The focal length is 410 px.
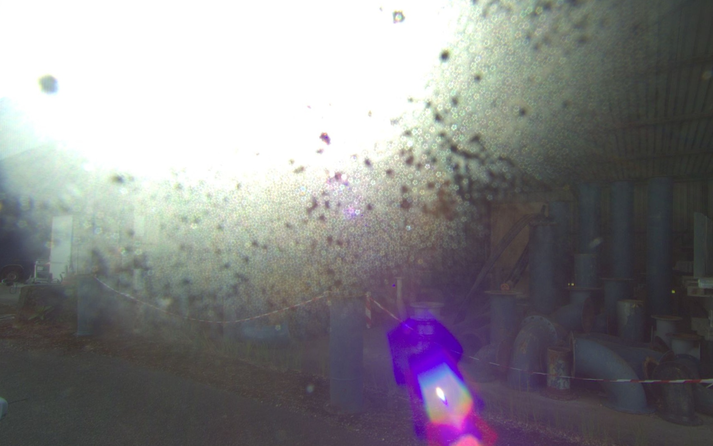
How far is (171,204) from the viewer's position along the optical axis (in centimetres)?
1118

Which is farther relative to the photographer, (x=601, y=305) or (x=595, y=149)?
(x=595, y=149)

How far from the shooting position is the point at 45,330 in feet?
24.0

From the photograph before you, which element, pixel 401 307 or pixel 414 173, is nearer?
pixel 401 307

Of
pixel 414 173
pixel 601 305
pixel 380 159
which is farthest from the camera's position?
pixel 414 173

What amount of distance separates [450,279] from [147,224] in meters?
8.56

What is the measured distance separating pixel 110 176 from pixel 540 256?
8.76 metres

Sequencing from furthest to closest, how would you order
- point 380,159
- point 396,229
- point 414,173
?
point 396,229, point 414,173, point 380,159

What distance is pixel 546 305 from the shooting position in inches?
232

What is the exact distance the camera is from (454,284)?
10653 millimetres

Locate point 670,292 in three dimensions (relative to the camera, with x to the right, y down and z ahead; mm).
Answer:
(4514, 957, 5721)

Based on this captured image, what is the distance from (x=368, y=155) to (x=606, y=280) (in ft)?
33.0

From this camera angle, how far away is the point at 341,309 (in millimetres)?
7547

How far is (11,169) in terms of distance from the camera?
70.0ft

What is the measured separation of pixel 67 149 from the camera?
17136 mm

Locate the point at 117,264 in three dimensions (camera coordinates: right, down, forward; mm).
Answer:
(-5150, 869, 9054)

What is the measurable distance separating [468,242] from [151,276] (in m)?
13.9

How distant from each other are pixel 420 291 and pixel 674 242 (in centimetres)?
569

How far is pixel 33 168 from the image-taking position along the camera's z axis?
2105cm

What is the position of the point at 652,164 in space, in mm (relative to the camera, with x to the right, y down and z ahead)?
(9751, -1859, 13255)

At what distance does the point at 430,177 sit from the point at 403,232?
180 inches

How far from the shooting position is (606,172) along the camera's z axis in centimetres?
1462

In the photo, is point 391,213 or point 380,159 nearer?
point 380,159
